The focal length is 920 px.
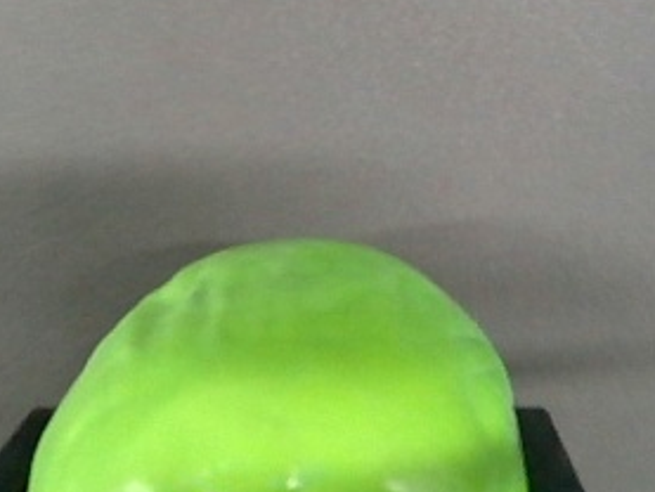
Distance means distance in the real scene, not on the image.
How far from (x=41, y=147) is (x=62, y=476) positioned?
81 millimetres

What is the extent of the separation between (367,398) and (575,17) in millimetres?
95

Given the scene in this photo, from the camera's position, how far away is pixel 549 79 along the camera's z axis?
17.9cm

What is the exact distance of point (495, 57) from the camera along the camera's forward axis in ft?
0.582

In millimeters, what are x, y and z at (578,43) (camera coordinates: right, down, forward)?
(50, -40, 177)

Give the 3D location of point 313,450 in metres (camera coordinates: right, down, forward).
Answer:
(-0.002, 0.025, 0.117)

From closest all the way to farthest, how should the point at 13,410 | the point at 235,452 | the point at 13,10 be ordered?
the point at 235,452 → the point at 13,10 → the point at 13,410

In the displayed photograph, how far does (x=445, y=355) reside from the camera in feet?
0.428

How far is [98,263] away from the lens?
18.6cm

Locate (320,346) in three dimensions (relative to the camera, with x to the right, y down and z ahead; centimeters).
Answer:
(-0.1, 1.3, 12.6)

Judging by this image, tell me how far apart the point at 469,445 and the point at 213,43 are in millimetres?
93

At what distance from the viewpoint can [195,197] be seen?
18.3cm

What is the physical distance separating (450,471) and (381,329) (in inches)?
0.83

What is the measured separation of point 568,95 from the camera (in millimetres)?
180

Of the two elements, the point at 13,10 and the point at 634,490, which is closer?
the point at 13,10

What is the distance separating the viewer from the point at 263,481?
0.115 m

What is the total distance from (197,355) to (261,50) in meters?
0.074

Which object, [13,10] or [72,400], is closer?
[72,400]

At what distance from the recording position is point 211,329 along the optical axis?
0.128 meters

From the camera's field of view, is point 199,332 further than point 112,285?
No

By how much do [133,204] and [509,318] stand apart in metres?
0.080

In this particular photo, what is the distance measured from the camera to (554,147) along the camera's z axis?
18.2 centimetres

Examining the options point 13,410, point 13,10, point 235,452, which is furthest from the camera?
point 13,410
